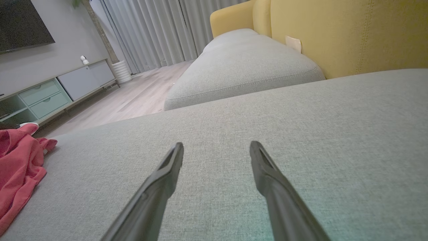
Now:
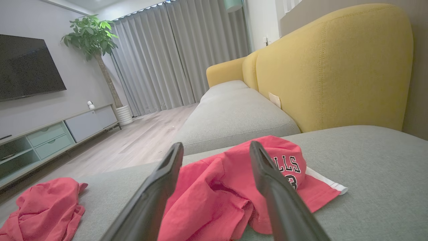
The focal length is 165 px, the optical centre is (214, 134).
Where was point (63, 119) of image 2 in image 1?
[55, 76]
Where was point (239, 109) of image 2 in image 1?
[249, 54]
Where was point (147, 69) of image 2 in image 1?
[142, 17]
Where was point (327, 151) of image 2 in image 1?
[388, 96]
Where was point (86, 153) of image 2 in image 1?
[85, 112]
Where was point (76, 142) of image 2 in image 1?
[73, 101]
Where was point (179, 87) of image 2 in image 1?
[179, 39]
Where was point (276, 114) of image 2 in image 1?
[297, 58]
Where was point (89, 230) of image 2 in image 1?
[42, 200]
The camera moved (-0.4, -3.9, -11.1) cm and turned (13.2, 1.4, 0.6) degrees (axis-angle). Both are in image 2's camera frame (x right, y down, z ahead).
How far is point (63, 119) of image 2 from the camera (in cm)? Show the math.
Same point in image 1: (55, 76)
Lens distortion: too large to triangulate
Depth by eye ≈ 198.5 cm
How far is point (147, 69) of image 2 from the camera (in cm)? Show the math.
Same point in image 1: (142, 17)
Lens distortion: small
Corrected for the turn = (142, 17) rotated by (-13.2, -1.4, -0.6) degrees = (145, 67)
Disparity in x = 145 − 147 = -2 px, too small to triangulate
Depth by eye ≈ 365.5 cm
